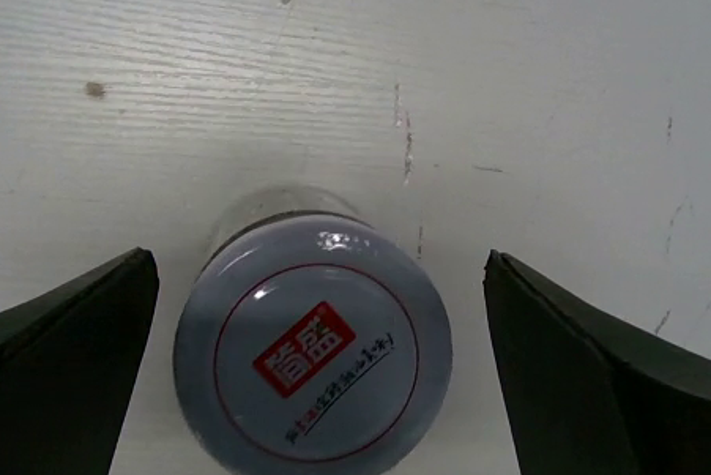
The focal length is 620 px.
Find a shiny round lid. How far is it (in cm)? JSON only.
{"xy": [311, 351], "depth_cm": 13.2}
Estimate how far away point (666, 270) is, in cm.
24.9
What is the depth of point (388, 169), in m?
0.229
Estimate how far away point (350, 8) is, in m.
0.221
